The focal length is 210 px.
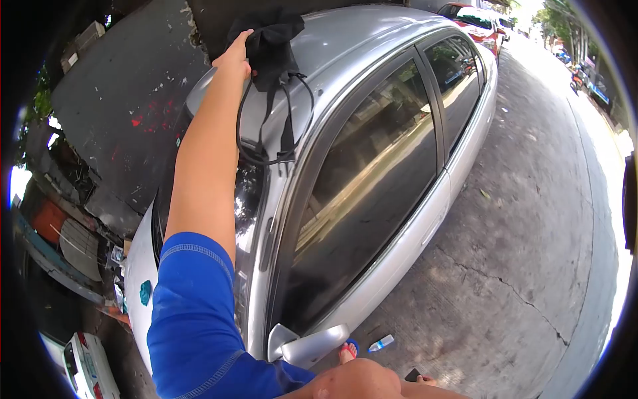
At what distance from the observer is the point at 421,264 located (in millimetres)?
1304

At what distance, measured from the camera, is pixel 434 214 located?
0.688 metres

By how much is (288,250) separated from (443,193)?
0.604m

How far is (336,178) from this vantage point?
1.155m

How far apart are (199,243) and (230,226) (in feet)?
0.209

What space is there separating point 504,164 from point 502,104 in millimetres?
1147

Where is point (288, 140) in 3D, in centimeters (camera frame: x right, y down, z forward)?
(-6.2, -10.1, 32.0)

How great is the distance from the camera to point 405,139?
2.976ft

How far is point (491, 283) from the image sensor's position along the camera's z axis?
102.9cm

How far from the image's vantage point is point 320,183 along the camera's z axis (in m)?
1.068

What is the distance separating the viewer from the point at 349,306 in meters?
0.599

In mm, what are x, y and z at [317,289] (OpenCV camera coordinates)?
(-36, 366, 823)

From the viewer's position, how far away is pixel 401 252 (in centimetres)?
64.3

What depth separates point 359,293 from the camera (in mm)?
600

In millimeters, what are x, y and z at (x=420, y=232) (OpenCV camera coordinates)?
(334, 105, 669)
